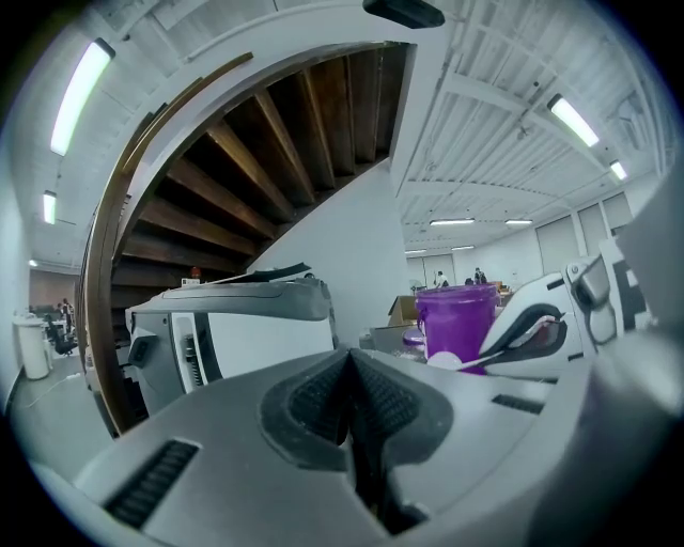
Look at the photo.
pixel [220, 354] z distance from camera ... 27.2 cm
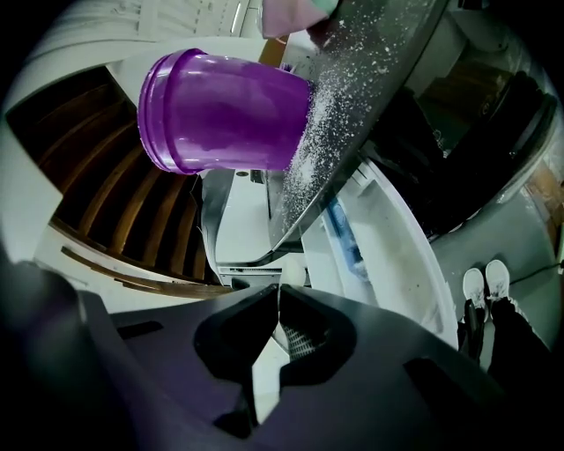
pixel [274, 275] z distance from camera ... 65.3 cm
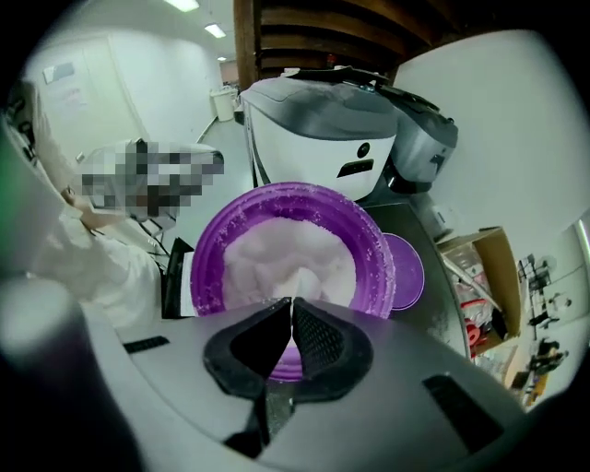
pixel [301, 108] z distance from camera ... 26.5 cm
